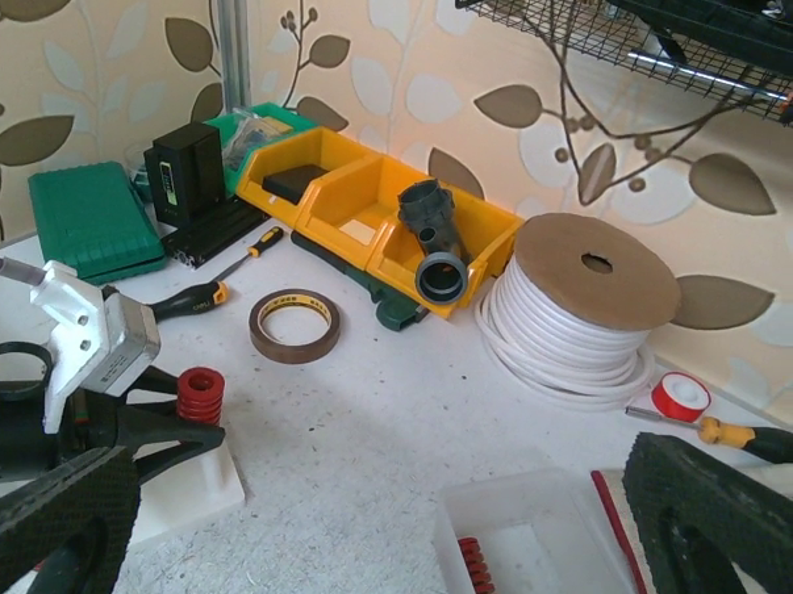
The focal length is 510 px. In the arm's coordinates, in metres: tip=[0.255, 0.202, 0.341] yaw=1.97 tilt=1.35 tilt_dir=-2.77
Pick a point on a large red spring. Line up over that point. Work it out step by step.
Large red spring: pixel (201, 384)
Spot straight below the gripper: below the picture
Gap right in the picture ≈ -0.103 m
Gap up in the picture ≈ 0.189 m
Picture right, in the arm's axes = (cos(yaw), sin(yaw)) = (cos(1.97), sin(1.97)) = (-0.389, 0.921)
Picture up, in the arm's axes = (-sin(yaw), cos(yaw)) = (-0.921, -0.389)
Move = gap right × picture right + gap up × picture up = -0.103 × (-0.389, 0.921) + 0.189 × (-0.921, -0.389) = (-0.134, -0.168) m
Goal = tip + move = (0.255, 0.202) + (-0.134, -0.168) = (0.121, 0.034) m
Length of the move = √((-0.134)² + (-0.168)²) = 0.215 m
Lined up before moving (within 0.02 m)? 0.215 ≥ 0.02, so no
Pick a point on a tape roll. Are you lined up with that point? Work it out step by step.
Tape roll: pixel (288, 354)
Spot straight below the gripper: below the picture
Gap right in the picture ≈ -0.055 m
Gap up in the picture ≈ 0.313 m
Picture right, in the arm's axes = (cos(yaw), sin(yaw)) = (cos(1.97), sin(1.97)) = (-0.389, 0.921)
Picture up, in the arm's axes = (-sin(yaw), cos(yaw)) = (-0.921, -0.389)
Move = gap right × picture right + gap up × picture up = -0.055 × (-0.389, 0.921) + 0.313 × (-0.921, -0.389) = (-0.267, -0.172) m
Goal = tip + move = (0.255, 0.202) + (-0.267, -0.172) = (-0.012, 0.030) m
Length of the move = √((-0.267)² + (-0.172)²) = 0.318 m
Lined up (within 0.02 m)? 0.318 ≥ 0.02, so no
